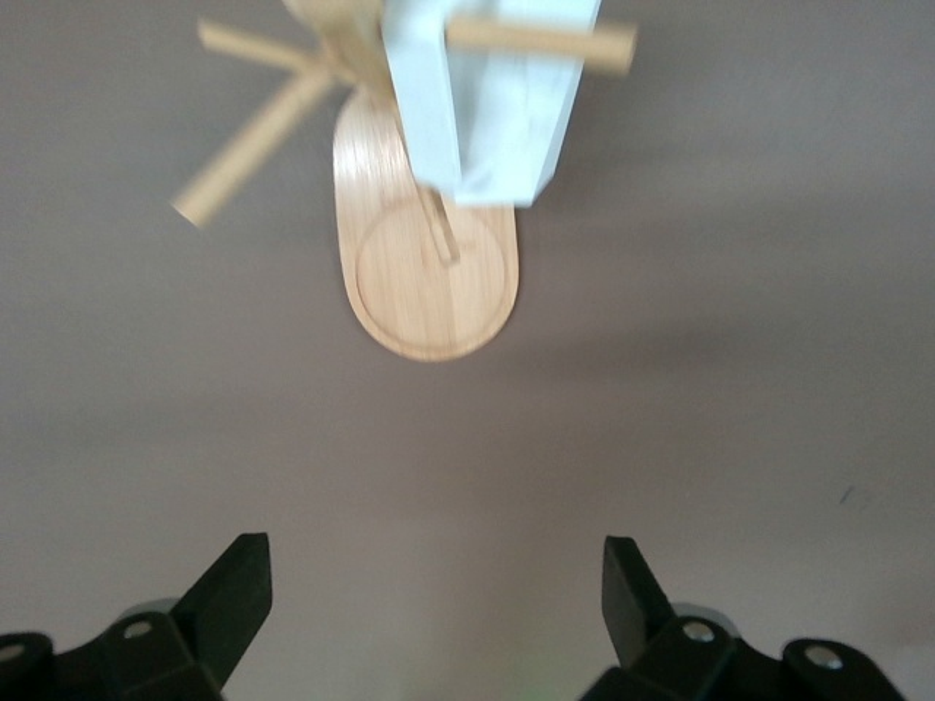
Aligning the claw with the cup seen at (504, 110) in the tool frame takes two centimetres to the right and fifteen centimetres up.
The axial distance from the jaws to the cup seen at (504, 110) is five centimetres.
